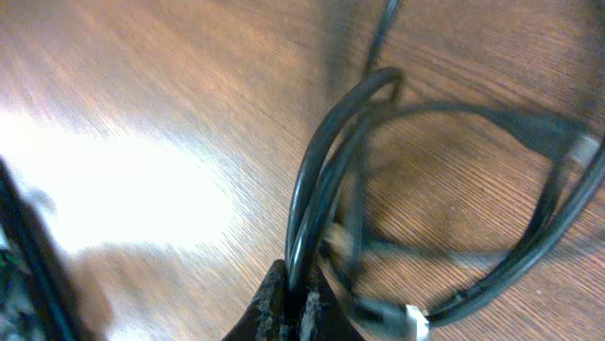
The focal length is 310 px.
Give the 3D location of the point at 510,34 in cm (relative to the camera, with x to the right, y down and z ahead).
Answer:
(13.3, -8.5, 19.2)

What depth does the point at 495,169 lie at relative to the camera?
178 mm

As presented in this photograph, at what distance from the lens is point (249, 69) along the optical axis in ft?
0.89

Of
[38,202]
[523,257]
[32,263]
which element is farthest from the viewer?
[38,202]

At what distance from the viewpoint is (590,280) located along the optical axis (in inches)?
5.92

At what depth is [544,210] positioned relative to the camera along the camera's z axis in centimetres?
16.4

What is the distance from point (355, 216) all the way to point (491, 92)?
0.374ft

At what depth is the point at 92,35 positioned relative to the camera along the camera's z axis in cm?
38.6

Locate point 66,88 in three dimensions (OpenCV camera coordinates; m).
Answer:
(-0.292, -0.101, 0.380)

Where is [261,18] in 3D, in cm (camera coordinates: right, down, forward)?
(-3.5, -13.7, 27.9)

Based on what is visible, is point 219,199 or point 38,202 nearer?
point 219,199

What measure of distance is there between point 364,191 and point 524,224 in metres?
0.09

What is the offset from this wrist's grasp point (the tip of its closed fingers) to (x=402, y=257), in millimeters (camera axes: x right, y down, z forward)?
(63, 19, 91)

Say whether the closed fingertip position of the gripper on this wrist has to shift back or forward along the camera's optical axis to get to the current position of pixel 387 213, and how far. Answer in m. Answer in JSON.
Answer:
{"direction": "forward", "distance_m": 0.101}

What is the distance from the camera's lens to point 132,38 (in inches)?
13.78

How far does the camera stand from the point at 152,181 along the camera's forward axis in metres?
0.28

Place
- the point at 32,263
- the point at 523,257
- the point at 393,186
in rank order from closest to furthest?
the point at 523,257
the point at 393,186
the point at 32,263

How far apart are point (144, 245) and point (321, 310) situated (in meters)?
0.25

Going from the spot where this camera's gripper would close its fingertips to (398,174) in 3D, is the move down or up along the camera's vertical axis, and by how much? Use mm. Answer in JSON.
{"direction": "up", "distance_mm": 31}

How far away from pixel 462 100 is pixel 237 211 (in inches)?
6.94

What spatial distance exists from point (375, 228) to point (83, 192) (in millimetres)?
302

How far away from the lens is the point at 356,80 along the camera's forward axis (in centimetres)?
22.6

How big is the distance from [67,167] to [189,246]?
0.669 ft

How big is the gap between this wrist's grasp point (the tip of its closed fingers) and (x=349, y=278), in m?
0.11

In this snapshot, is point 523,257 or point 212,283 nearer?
point 523,257

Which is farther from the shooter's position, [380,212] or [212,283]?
[212,283]

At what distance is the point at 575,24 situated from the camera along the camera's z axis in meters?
0.18
